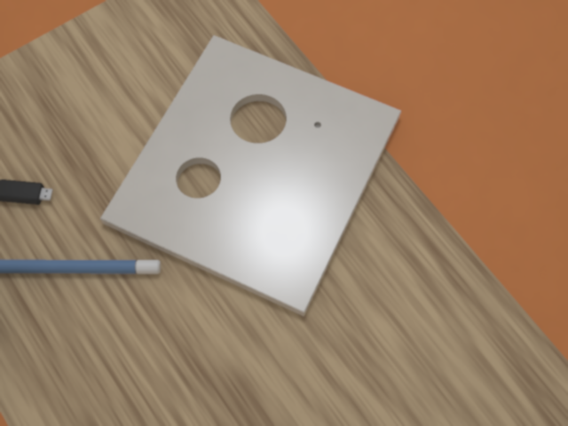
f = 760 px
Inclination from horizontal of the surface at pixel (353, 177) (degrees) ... 0
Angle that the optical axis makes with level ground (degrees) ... 67
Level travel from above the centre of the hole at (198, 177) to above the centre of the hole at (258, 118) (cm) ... 5.7
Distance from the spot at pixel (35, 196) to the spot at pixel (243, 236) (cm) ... 13.4
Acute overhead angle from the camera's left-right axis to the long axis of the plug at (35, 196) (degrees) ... 6
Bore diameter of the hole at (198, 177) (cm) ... 2.9
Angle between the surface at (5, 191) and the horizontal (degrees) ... 1
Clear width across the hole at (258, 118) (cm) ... 3.7
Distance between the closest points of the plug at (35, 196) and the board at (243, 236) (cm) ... 3.6
